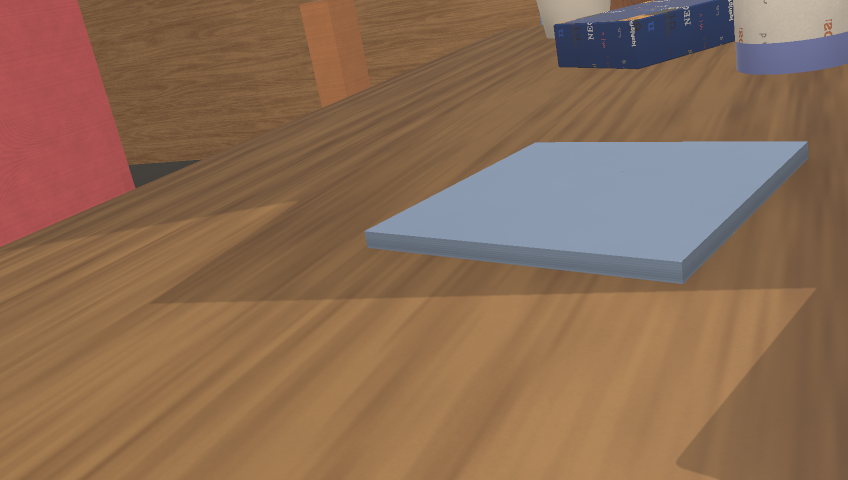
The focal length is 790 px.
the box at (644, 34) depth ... 462 millimeters
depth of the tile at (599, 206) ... 227 millimeters
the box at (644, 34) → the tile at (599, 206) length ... 271 millimeters
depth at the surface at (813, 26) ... 368 millimeters
